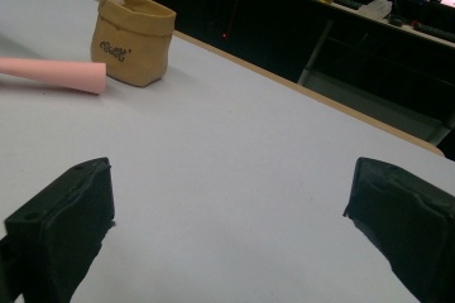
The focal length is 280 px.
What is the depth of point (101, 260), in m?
0.14
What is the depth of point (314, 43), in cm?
152.2
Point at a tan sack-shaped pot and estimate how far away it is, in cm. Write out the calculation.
Position in the image: (134, 27)
Opposite edges: (94, 34), (169, 47)
Size in pixels = √((169 - 94)² + (47 - 34)²) = 76 px
Actual size ≈ 7.8 cm
Depth = focal length · actual size / size in pixels = 280 · 7.8 / 76 = 28.7 cm
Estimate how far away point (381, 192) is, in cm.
8.0
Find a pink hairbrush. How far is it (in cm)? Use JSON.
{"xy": [81, 76], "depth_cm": 25.0}
